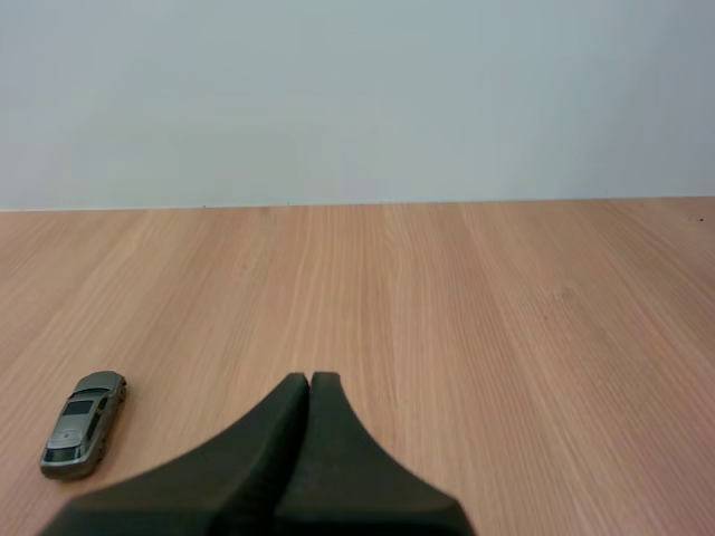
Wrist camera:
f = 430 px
Query: Any idea how far the spot at (244, 433) is from the car at (84, 422)?
Result: About 20.9 centimeters, straight-line.
Query: The spot at (50, 134) is further than the spot at (532, 316) by how much?
Result: 11.7 centimeters more distance.
Query: How far off is the car at (84, 422) from whoever took this picture?
Result: 23.2 centimeters.
Query: Looking at this photo, is the spot at (675, 194) or the spot at (678, 399) farther from where the picture was taken?
Result: The farther one is the spot at (675, 194).
Query: depth check: the spot at (447, 150) vs the spot at (407, 354), which is farther
Result: The spot at (447, 150) is the more distant one.
Query: How far is it from the spot at (532, 316) over to the spot at (407, 354)?
Result: About 10.4 centimeters.
